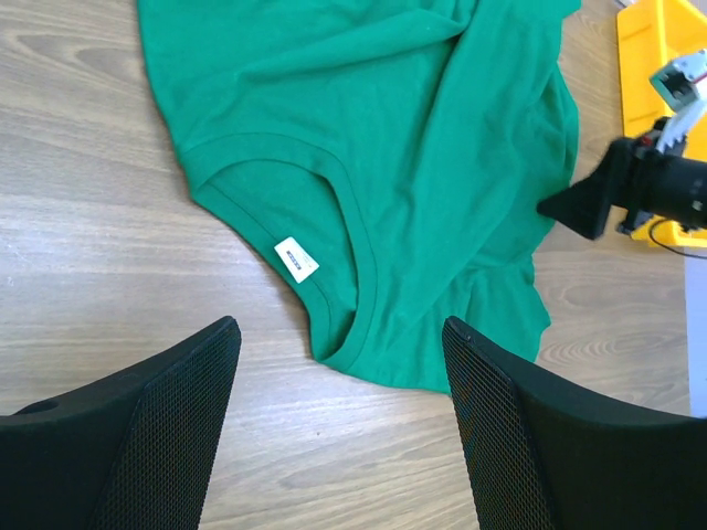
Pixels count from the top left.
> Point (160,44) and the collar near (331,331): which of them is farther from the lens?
The collar near (331,331)
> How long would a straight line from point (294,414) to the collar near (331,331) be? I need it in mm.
Around 68 millimeters
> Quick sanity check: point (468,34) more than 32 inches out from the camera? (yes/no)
No
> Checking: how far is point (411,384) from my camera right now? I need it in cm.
Around 38.2 centimeters
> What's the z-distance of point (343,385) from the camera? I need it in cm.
Around 34.7 centimeters
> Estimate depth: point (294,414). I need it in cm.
Around 32.2 centimeters
